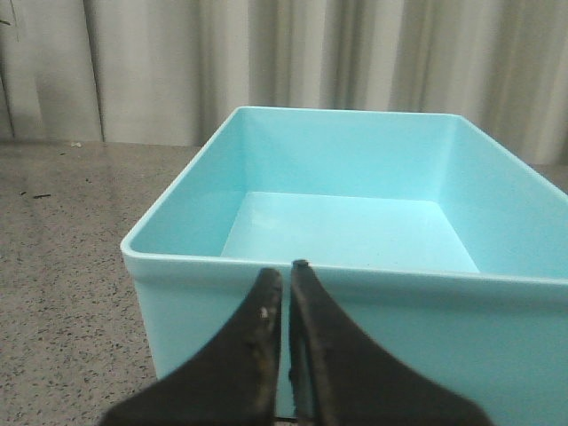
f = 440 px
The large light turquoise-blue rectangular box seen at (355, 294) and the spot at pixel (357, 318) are 1.4 cm apart.
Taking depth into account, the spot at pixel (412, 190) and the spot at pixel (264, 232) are 17.7 cm apart.
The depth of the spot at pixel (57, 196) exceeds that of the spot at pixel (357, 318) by 28.9 cm.
